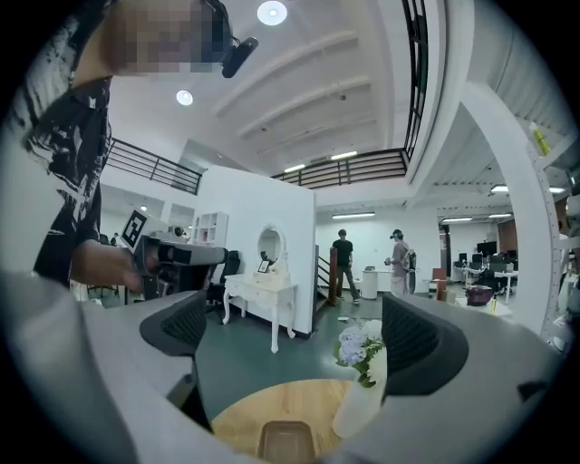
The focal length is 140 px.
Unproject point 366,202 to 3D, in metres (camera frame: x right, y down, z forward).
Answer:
(2.015, -0.726, 3.317)

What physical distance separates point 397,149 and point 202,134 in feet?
24.202

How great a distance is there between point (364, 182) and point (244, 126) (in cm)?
614.2

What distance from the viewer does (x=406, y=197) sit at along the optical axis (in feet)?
8.640

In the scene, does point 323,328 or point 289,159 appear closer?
point 323,328

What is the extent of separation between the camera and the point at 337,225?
15.403 feet

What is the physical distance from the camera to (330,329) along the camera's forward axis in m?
1.946

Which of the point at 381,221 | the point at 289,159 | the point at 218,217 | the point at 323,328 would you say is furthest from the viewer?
the point at 289,159

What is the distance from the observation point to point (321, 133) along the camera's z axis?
18.734 feet

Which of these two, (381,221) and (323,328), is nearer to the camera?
(323,328)

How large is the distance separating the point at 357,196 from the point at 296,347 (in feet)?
11.251

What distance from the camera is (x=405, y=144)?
2.680 meters

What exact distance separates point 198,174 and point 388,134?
7.408 m

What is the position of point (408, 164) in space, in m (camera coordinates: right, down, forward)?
(3.136, -1.744, 2.772)

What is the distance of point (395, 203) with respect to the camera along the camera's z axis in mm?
3295

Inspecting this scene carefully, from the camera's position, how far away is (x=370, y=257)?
397.0 centimetres

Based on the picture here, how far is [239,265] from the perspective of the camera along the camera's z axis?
2.559 m

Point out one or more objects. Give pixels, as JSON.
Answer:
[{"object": "tray", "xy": [285, 442]}]
